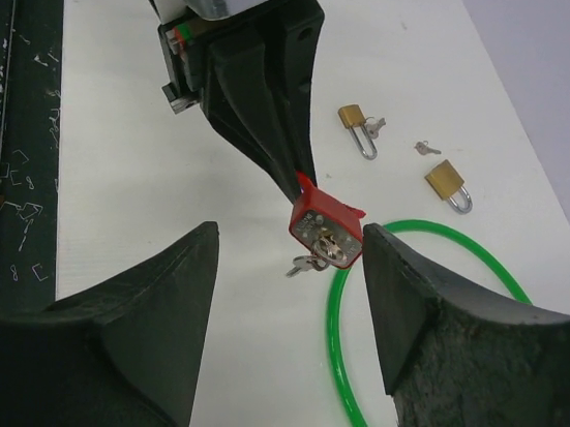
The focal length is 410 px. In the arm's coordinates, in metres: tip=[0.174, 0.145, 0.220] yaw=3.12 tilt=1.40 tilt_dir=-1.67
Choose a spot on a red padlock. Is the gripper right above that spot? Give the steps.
Red padlock: pixel (321, 217)
Where the gripper would land: (178, 327)
Error right in the image ≈ 0.020 m
Error up in the image ≈ 0.015 m
Image right, in the arm's axes = (cos(yaw), sin(yaw)) = (cos(3.12), sin(3.12)) = (-1.000, 0.022)
Image up, in the arm's axes = (-sin(yaw), cos(yaw)) = (-0.022, -1.000)
Move = error right × image right + error up × image up = 0.020 × (-1.000, 0.022) + 0.015 × (-0.022, -1.000) = (-0.020, -0.015) m
Goal = tip + move = (0.174, 0.145) + (-0.020, -0.015) = (0.154, 0.130) m
Length of the move = √((-0.020)² + (-0.015)²) = 0.025 m
Lined up (within 0.02 m)? 0.025 ≥ 0.02, so no
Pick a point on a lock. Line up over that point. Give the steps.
Lock: pixel (445, 179)
Where the gripper would land: (178, 327)
Error right in the image ≈ 0.310 m
Error up in the image ≈ 0.203 m
Image right, in the arm's axes = (cos(yaw), sin(yaw)) = (cos(3.12), sin(3.12)) = (-1.000, 0.022)
Image up, in the arm's axes = (-sin(yaw), cos(yaw)) = (-0.022, -1.000)
Move = error right × image right + error up × image up = 0.310 × (-1.000, 0.022) + 0.203 × (-0.022, -1.000) = (-0.314, -0.196) m
Goal = tip + move = (0.174, 0.145) + (-0.314, -0.196) = (-0.140, -0.051) m
Length of the move = √((-0.314)² + (-0.196)²) = 0.370 m
Lined up before moving (within 0.02 m)? 0.370 ≥ 0.02, so no
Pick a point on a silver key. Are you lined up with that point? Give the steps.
Silver key: pixel (373, 127)
Where the gripper would land: (178, 327)
Error right in the image ≈ 0.210 m
Error up in the image ≈ 0.259 m
Image right, in the arm's axes = (cos(yaw), sin(yaw)) = (cos(3.12), sin(3.12)) = (-1.000, 0.022)
Image up, in the arm's axes = (-sin(yaw), cos(yaw)) = (-0.022, -1.000)
Move = error right × image right + error up × image up = 0.210 × (-1.000, 0.022) + 0.259 × (-0.022, -1.000) = (-0.216, -0.254) m
Goal = tip + move = (0.174, 0.145) + (-0.216, -0.254) = (-0.042, -0.109) m
Length of the move = √((-0.216)² + (-0.254)²) = 0.333 m
Lined up (within 0.02 m)? 0.333 ≥ 0.02, so no
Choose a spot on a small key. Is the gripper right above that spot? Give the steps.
Small key: pixel (422, 147)
Where the gripper would land: (178, 327)
Error right in the image ≈ 0.292 m
Error up in the image ≈ 0.254 m
Image right, in the arm's axes = (cos(yaw), sin(yaw)) = (cos(3.12), sin(3.12)) = (-1.000, 0.022)
Image up, in the arm's axes = (-sin(yaw), cos(yaw)) = (-0.022, -1.000)
Move = error right × image right + error up × image up = 0.292 × (-1.000, 0.022) + 0.254 × (-0.022, -1.000) = (-0.298, -0.248) m
Goal = tip + move = (0.174, 0.145) + (-0.298, -0.248) = (-0.124, -0.103) m
Length of the move = √((-0.298)² + (-0.248)²) = 0.388 m
Lined up (within 0.02 m)? 0.388 ≥ 0.02, so no
